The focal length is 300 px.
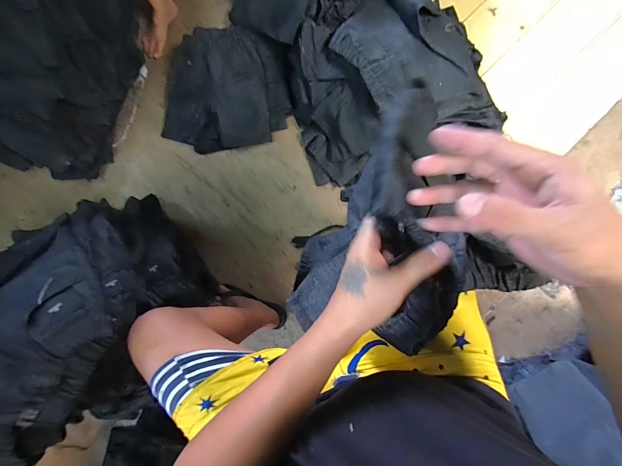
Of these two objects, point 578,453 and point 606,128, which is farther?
point 606,128

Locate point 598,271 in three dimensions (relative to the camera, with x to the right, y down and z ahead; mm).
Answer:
(194, 26, 203)

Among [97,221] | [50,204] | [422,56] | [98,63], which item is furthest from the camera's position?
[50,204]

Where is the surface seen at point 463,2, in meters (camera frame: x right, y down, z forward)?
(0.602, -0.912, 1.185)

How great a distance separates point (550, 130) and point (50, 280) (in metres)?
1.515

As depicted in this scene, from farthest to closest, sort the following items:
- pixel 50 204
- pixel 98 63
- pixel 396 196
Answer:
pixel 50 204, pixel 98 63, pixel 396 196

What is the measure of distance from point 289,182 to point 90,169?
0.774m

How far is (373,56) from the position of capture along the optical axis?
0.903 metres

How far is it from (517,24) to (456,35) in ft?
1.207

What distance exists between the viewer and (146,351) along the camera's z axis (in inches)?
20.21

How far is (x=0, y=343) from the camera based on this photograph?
0.498m

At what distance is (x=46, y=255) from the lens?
2.076 ft

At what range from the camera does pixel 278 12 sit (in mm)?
1003

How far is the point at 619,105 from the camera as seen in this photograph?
105.3 centimetres

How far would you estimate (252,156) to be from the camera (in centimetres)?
113.7

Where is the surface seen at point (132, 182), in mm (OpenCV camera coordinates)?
(-691, -195, 1160)

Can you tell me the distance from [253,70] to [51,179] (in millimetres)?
871

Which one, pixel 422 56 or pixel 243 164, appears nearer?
pixel 422 56

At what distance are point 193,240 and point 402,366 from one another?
2.941 ft

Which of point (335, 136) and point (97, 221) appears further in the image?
point (335, 136)

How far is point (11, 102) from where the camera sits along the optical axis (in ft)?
3.088

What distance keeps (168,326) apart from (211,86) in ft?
2.925

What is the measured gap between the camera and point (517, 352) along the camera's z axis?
0.954 meters
